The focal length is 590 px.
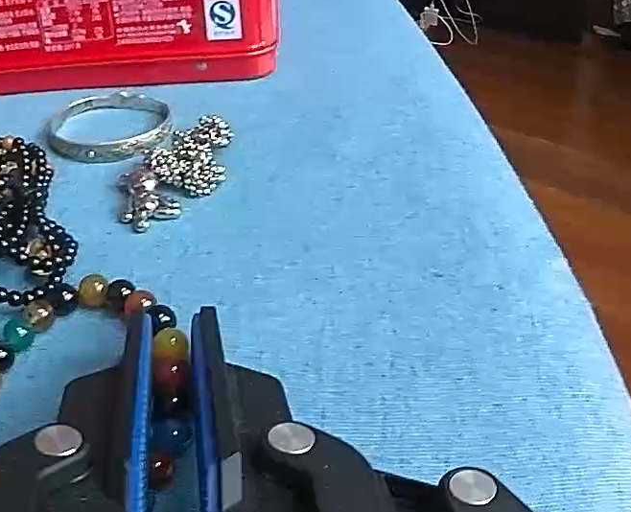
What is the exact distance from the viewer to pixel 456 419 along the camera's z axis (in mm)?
119

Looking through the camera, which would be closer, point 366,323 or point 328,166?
point 366,323

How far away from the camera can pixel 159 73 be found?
247 mm

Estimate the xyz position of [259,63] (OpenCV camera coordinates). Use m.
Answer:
(-0.023, -0.085, 0.251)

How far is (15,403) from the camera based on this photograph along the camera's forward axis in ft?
0.381

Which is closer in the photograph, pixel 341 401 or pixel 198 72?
pixel 341 401

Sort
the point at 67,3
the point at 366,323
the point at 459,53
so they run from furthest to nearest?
the point at 459,53
the point at 67,3
the point at 366,323

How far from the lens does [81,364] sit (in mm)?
127

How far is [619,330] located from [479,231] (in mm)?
825

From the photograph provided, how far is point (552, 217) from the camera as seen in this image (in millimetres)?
1077

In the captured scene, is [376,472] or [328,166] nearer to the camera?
[376,472]

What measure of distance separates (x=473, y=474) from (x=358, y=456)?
0.051 ft

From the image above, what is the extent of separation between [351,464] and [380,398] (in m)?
0.053

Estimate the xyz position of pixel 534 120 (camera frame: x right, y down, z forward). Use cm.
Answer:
(56.4, -31.5, 138.7)

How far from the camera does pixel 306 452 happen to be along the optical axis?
0.074 meters

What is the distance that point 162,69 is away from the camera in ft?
0.809

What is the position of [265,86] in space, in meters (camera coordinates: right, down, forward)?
(-0.021, -0.073, 0.248)

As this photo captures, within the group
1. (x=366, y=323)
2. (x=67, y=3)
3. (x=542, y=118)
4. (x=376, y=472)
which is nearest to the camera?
(x=376, y=472)

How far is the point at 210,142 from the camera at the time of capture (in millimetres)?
201

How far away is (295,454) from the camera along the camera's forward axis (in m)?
0.073

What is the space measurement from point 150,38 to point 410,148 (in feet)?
0.405

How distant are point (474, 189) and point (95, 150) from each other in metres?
0.131

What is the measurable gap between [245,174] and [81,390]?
0.117 metres
